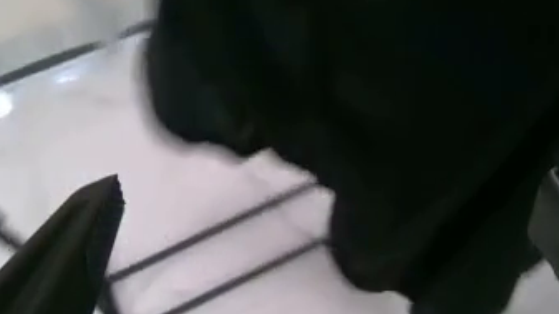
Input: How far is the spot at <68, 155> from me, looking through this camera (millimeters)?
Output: about 1422 millimeters
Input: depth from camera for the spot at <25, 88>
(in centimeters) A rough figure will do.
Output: about 156 centimeters
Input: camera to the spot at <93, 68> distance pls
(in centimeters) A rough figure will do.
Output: about 157 centimeters
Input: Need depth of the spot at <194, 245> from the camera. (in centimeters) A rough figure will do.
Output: about 124 centimeters
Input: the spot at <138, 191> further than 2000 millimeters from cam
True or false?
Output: false
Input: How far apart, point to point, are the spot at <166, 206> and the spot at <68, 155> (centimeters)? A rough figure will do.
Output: about 33 centimeters
